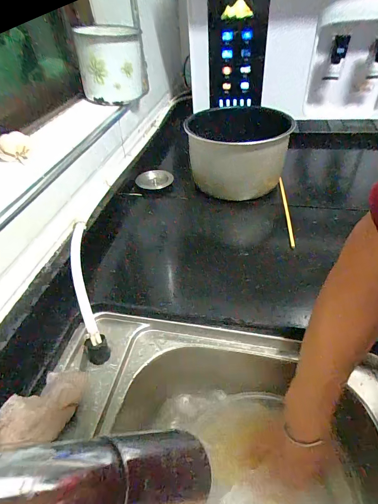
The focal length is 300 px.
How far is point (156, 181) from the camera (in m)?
0.690
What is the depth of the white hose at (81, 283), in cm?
46.6
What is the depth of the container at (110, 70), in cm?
65.4
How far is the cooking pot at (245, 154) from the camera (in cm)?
65.3
